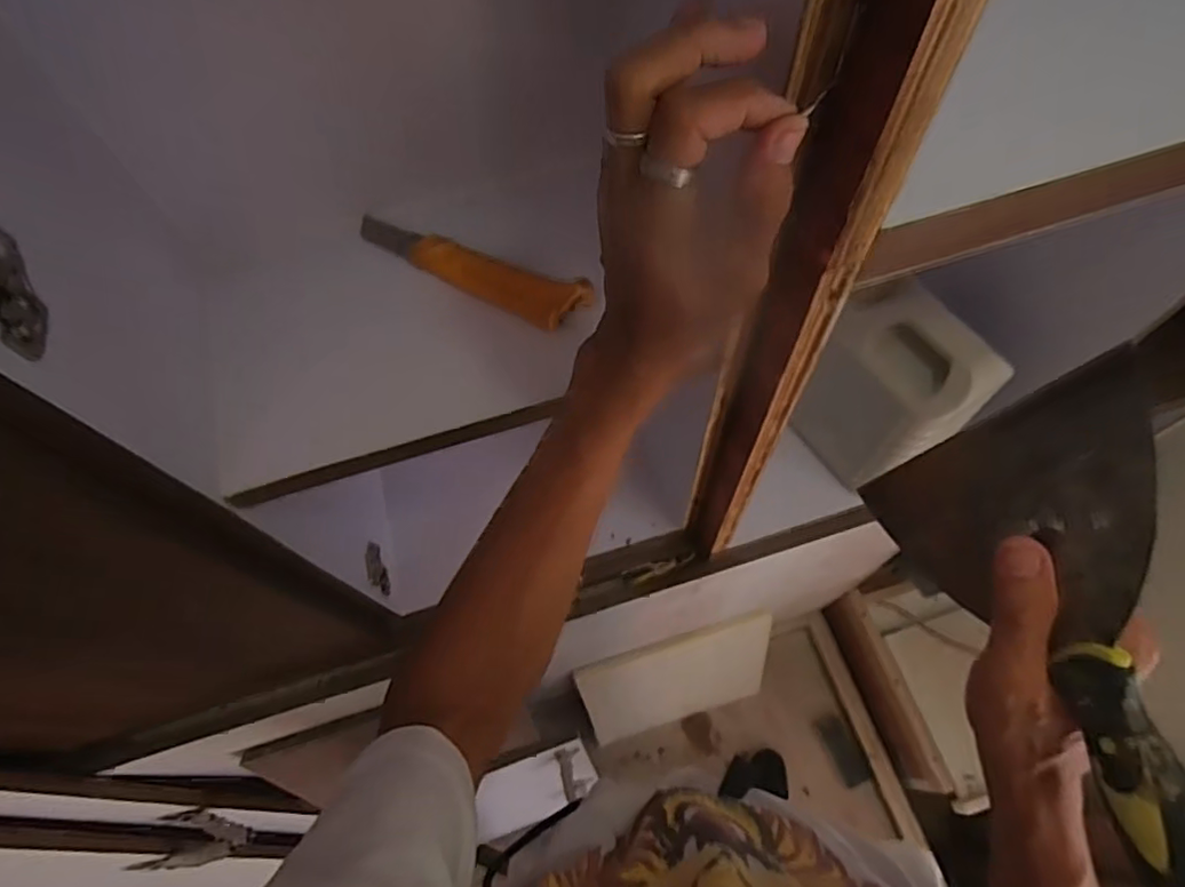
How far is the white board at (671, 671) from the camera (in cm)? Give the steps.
Opposite edges: (582, 705), (769, 643)
Real size ≈ 34.3 cm
Size in pixels = √((769 - 582)² + (705 - 643)²) = 197 px
Focal length ≈ 650 px
Distance from the camera = focal length · real size / size in pixels = 650 · 34.3 / 197 = 113.2 cm
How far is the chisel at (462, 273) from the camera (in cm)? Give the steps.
Opposite edges: (360, 235), (591, 303)
Real size ≈ 16.6 cm
Size in pixels = √((591 - 360)² + (303 - 235)²) = 241 px
Distance from the camera = focal length · real size / size in pixels = 650 · 16.6 / 241 = 44.8 cm
